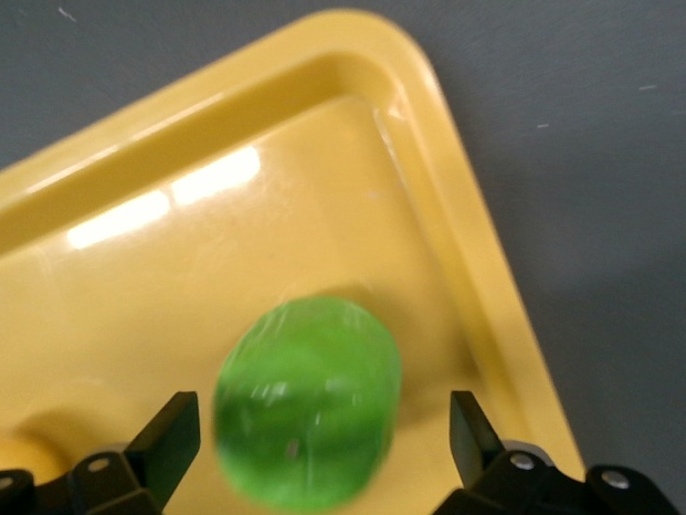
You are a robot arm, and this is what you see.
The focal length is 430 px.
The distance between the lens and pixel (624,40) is 17 centimeters.
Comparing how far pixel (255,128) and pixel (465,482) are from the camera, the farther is pixel (255,128).
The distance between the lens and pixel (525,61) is 17 centimeters.
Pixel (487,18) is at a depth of 17 centimeters.
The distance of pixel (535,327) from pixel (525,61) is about 11 centimeters.
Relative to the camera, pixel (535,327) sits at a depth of 19 centimeters.
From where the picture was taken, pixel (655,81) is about 17 centimeters away.
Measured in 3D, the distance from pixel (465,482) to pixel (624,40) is 18 centimeters.
